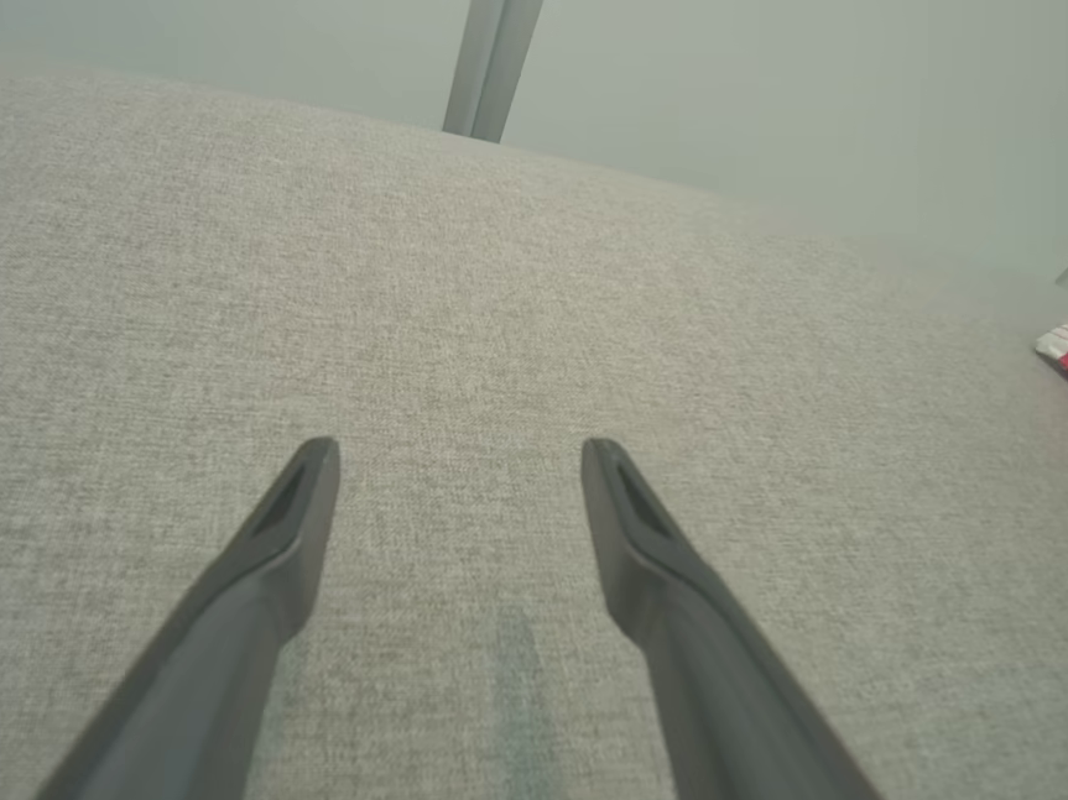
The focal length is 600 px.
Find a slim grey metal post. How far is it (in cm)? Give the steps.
Position in the image: (491, 66)
Edge pixels: (458, 56), (521, 71)
Apparent size = sqrt((521 - 458)^2 + (71 - 56)^2) = 65 px
Actual size ≈ 6.8 cm
Depth = focal length * actual size / apparent size = 600 * 6.8 / 65 = 62.8 cm
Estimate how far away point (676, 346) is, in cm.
21.7
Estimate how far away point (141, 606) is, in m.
0.115
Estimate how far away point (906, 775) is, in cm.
13.0
